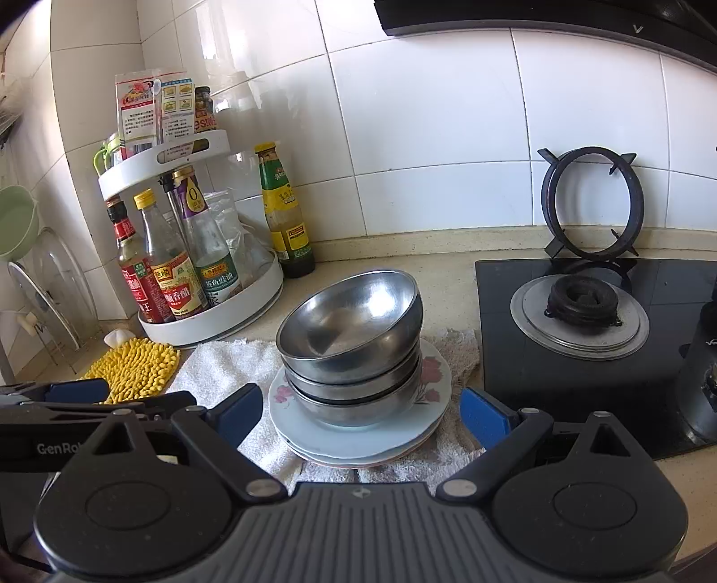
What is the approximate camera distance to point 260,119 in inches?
23.71

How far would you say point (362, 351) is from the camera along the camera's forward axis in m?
0.23

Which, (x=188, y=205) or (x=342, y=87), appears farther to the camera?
(x=342, y=87)

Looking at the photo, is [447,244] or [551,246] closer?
[551,246]

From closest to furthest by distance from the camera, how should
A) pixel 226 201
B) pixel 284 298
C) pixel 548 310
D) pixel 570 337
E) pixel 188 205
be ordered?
1. pixel 570 337
2. pixel 548 310
3. pixel 188 205
4. pixel 226 201
5. pixel 284 298

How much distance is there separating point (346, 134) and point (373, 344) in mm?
524

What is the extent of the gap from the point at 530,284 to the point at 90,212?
2.726 feet

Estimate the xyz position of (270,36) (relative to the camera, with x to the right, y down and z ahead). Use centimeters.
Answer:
(-18.6, -56.7, 49.9)

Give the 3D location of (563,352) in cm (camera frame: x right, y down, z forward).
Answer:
(23.7, 4.7, 33.8)

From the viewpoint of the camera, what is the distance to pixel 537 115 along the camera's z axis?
1.659ft

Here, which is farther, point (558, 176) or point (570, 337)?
point (558, 176)

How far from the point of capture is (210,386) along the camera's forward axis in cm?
38.3

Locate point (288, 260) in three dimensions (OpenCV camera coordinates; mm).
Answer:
(-145, -103, 663)

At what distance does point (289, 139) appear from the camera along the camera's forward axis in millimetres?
618

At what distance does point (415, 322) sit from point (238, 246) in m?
0.42

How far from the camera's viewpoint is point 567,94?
464 mm

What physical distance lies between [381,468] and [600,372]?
10.22 inches

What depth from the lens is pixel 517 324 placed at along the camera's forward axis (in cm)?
40.4

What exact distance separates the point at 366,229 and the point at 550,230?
1.271 feet

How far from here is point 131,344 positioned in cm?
53.6

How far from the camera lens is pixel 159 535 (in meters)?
0.04

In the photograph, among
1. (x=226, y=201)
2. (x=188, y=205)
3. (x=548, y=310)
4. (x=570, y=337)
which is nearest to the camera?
(x=570, y=337)
